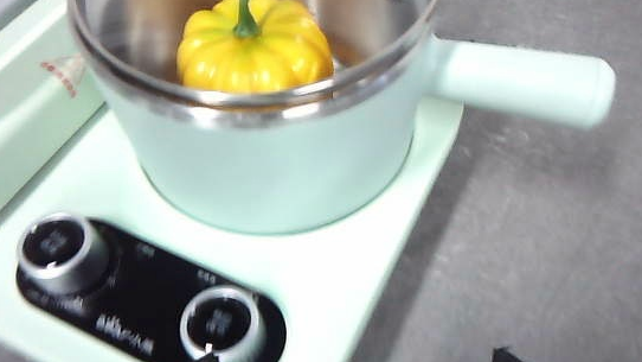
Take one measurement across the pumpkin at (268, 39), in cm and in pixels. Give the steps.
Real size: about 7.3 cm
Edge pixels: (179, 44), (325, 36)
Size in the image = sqrt((325 - 179)^2 + (44 - 36)^2) = 146 px
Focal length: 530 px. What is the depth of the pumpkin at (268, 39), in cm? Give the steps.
Depth = focal length * real size / size in the image = 530 * 7.3 / 146 = 26.5 cm
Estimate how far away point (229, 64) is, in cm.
25.8
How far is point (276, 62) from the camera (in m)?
0.259
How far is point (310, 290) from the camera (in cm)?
25.2
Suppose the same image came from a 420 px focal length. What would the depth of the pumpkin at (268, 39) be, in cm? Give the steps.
Depth = focal length * real size / size in the image = 420 * 7.3 / 146 = 21.0 cm
